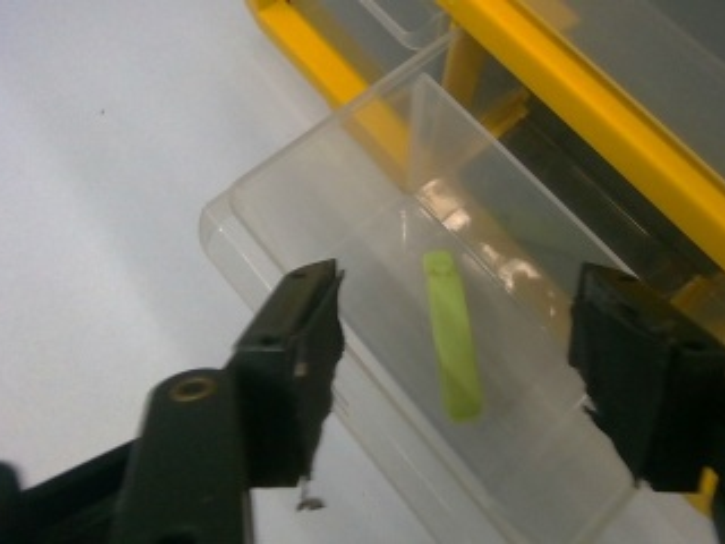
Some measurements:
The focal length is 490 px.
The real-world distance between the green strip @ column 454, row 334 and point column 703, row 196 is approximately 9.8 centimeters.
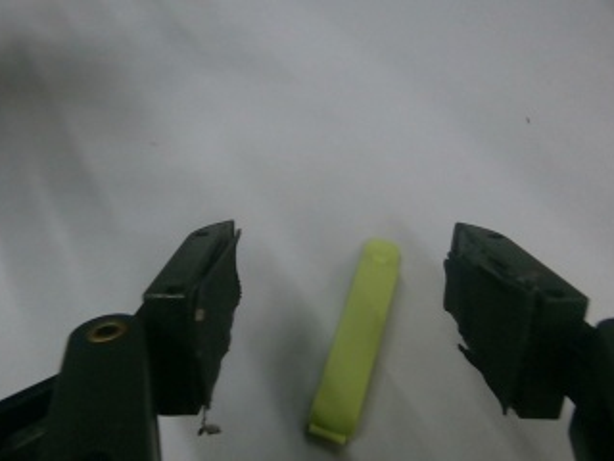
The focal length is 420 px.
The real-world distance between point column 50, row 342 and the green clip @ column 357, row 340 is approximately 9.7 centimeters.
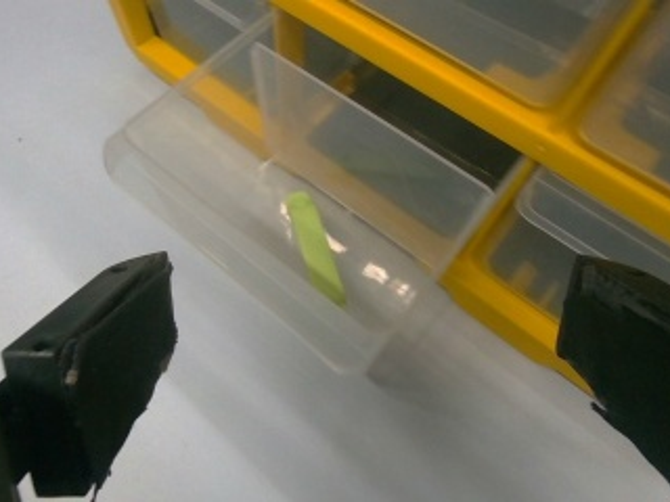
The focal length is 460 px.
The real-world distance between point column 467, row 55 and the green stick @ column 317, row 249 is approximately 10.8 centimeters.
